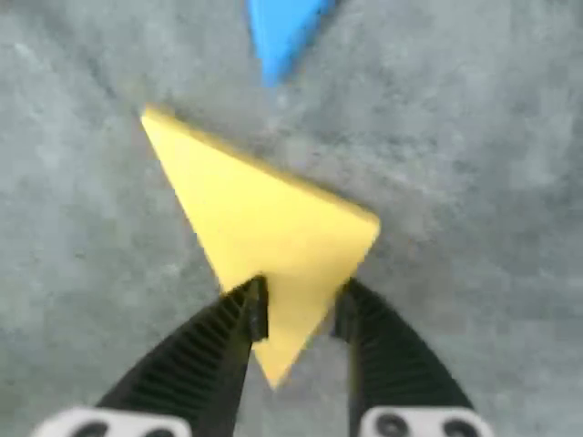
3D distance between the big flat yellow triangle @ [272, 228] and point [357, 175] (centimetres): 3
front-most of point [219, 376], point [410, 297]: point [219, 376]
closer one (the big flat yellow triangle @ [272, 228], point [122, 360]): big flat yellow triangle @ [272, 228]
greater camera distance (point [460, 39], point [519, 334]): point [519, 334]
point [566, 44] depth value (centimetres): 9
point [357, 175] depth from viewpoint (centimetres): 11
